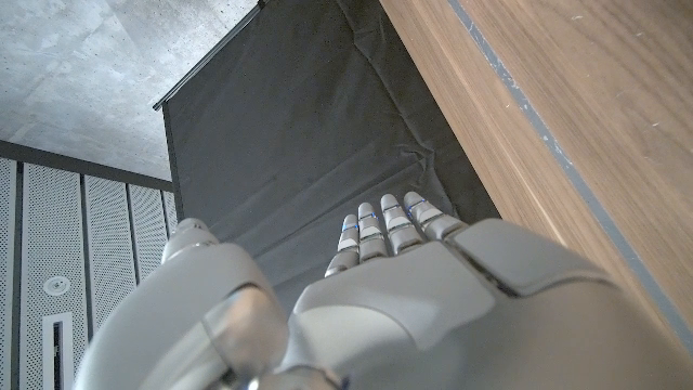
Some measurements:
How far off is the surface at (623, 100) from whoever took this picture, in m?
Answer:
Roughly 0.164 m.
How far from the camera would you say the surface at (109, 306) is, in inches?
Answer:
Roughly 44.2 in.
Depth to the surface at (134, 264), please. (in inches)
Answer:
Roughly 50.2 in.
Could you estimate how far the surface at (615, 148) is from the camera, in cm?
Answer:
Roughly 18.5 cm.
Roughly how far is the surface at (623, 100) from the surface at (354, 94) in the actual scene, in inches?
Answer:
Roughly 21.9 in.
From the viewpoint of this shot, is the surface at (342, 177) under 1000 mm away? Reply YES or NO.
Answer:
YES.
